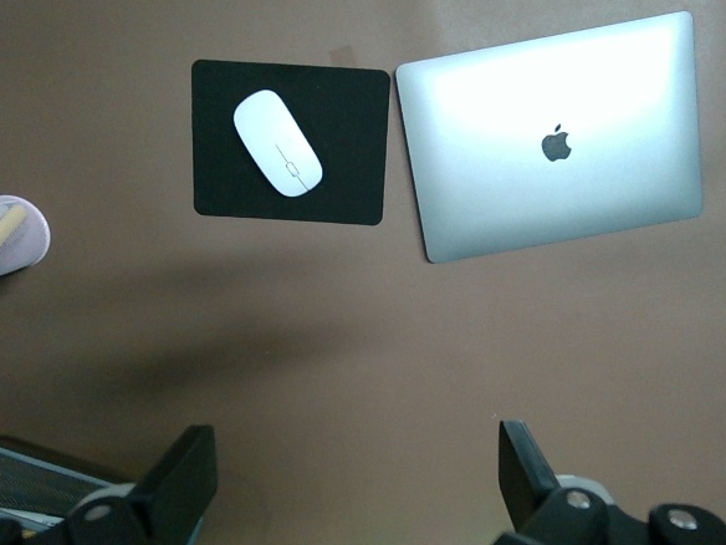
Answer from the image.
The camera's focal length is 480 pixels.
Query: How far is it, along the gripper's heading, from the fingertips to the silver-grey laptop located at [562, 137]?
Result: 352 millimetres
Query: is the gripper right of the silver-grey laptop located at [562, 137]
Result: No
